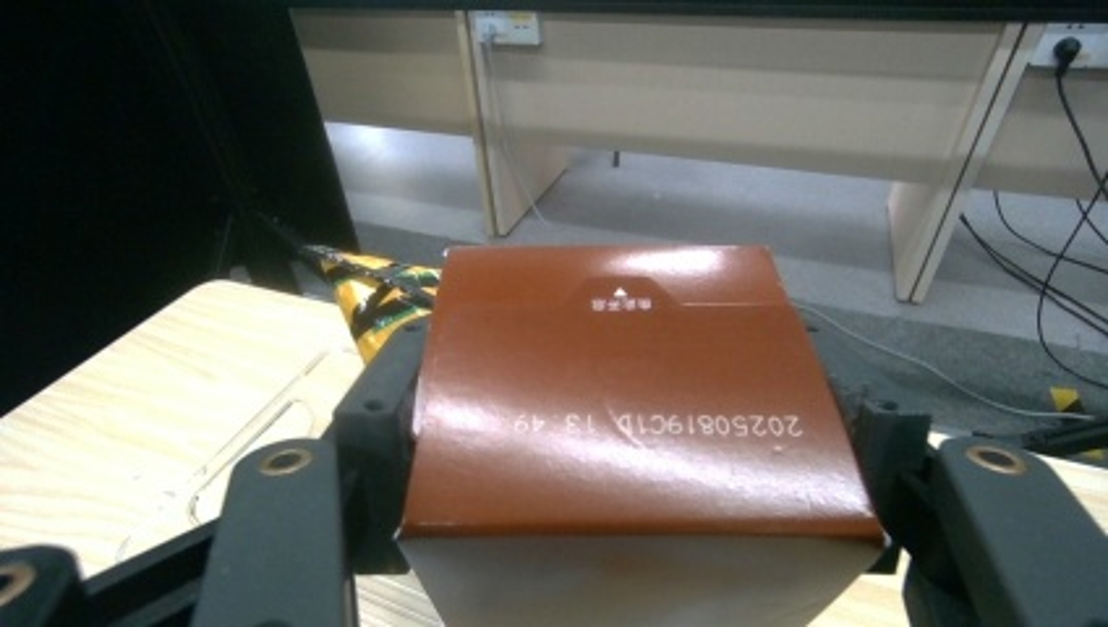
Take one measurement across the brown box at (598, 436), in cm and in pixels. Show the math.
Actual size ≈ 5.5 cm
Endpoints: (414, 436), (847, 436)
Apparent size = 847 - 414 = 433 px
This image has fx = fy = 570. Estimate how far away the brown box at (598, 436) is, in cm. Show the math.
Depth = focal length * actual size / apparent size = 570 * 5.5 / 433 = 7.2 cm
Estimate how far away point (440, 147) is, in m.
2.464
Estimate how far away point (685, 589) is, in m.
0.073
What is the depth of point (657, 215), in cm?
192.5
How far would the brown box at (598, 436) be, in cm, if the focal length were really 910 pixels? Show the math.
Depth = focal length * actual size / apparent size = 910 * 5.5 / 433 = 11.6 cm
